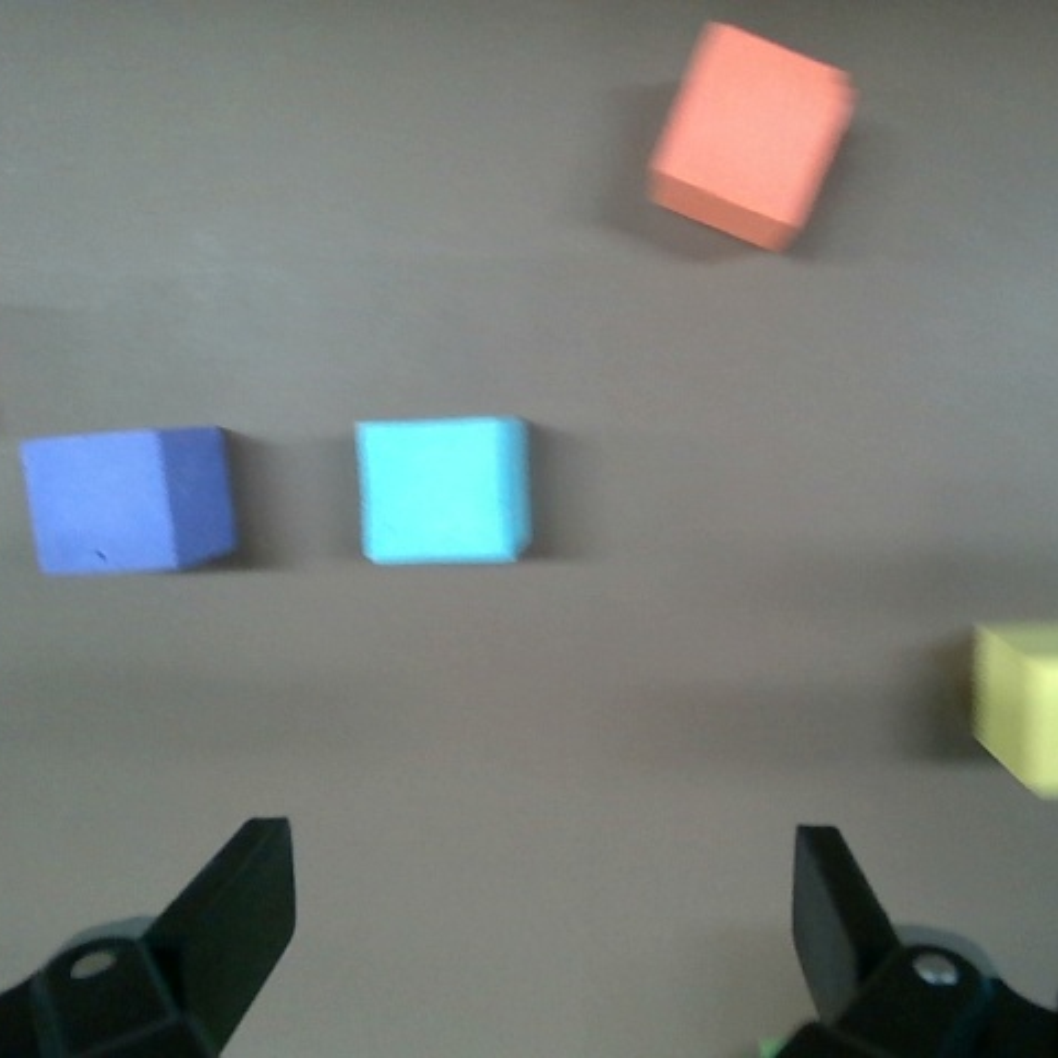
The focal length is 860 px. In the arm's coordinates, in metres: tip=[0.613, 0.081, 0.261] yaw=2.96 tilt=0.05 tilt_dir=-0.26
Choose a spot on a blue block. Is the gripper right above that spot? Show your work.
Blue block: pixel (133, 501)
Where the gripper would land: (605, 593)
Gap right in the image ≈ -0.201 m
Gap up in the image ≈ 0.052 m
Image right, in the arm's axes = (cos(yaw), sin(yaw)) = (cos(2.96), sin(2.96)) = (-0.984, 0.181)
Image up, in the arm's axes = (-sin(yaw), cos(yaw)) = (-0.181, -0.984)
Move = gap right · image right + gap up · image up = -0.201 · (-0.984, 0.181) + 0.052 · (-0.181, -0.984) = (0.188, -0.088) m
New position = tip + move = (0.613, 0.081) + (0.188, -0.088) = (0.801, -0.007) m
Length of the move = √(0.188² + (-0.088)²) = 0.208 m
Lined up (within 0.02 m)? 0.208 ≥ 0.02, so no
